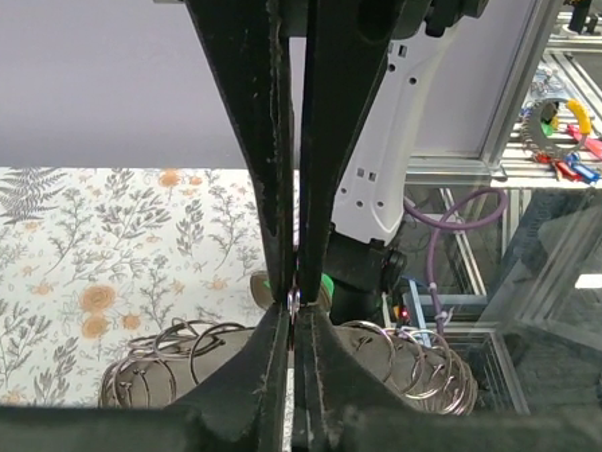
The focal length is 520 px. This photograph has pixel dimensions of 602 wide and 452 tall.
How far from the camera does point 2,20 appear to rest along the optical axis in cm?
67.6

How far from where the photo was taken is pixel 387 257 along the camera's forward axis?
488mm

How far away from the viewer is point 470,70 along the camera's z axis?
2.456ft

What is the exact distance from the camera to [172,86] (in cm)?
74.7

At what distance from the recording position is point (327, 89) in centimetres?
10.6

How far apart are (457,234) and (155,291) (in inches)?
15.95

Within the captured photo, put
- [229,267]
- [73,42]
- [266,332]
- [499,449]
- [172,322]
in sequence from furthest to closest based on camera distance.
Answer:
[73,42] > [229,267] > [172,322] > [266,332] > [499,449]

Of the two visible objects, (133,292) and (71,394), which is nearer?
(71,394)

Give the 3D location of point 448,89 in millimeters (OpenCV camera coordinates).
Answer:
(214, -198, 768)

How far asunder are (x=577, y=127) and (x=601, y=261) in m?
0.308

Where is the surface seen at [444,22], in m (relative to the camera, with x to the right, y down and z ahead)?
(0.096, -0.136, 0.355)

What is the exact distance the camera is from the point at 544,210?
76.2cm

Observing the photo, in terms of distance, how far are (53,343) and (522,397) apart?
19.75 inches

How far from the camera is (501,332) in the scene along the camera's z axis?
1.961 feet

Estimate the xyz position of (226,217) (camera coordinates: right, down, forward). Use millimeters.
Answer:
(-101, -11, 712)

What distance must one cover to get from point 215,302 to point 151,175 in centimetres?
25.8

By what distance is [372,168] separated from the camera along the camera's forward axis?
1.431ft

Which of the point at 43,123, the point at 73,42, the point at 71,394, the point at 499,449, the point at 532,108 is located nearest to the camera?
the point at 499,449

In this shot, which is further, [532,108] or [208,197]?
[532,108]

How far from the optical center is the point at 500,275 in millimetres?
665

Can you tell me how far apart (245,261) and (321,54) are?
563 mm

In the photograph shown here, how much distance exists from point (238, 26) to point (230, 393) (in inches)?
2.56

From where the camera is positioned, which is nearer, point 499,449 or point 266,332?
point 499,449
